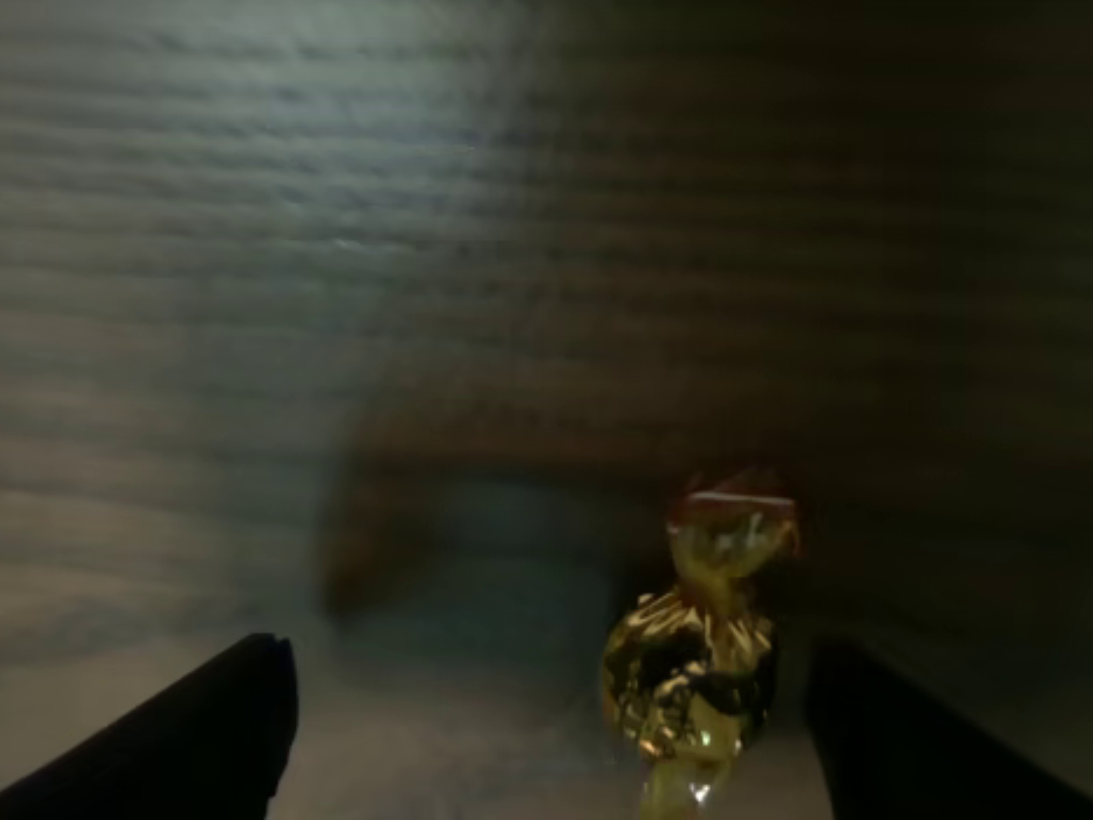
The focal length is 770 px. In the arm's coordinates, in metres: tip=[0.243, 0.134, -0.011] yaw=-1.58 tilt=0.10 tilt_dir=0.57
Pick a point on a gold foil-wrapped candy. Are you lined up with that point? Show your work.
Gold foil-wrapped candy: pixel (701, 645)
Going straight down, the gripper lands at: (564, 627)
Gap right in the image ≈ 0.016 m
Gap up in the image ≈ 0.005 m, ignoring height (the point only appears below the landing spot because of the viewpoint)
Image right, in the arm's axes = (cos(yaw), sin(yaw)) = (cos(-1.58), sin(-1.58)) = (-0.009, -1.000)
Image up, in the arm's axes = (-sin(yaw), cos(yaw)) = (1.000, -0.009)
Move = gap right × image right + gap up × image up = 0.016 × (-0.009, -1.000) + 0.005 × (1.000, -0.009) = (0.005, -0.016) m
Target = tip + move = (0.243, 0.134) + (0.005, -0.016) = (0.248, 0.118) m
Length of the move = √(0.005² + (-0.016)²) = 0.017 m
Lined up (within 0.02 m)? 0.017 < 0.02, so yes
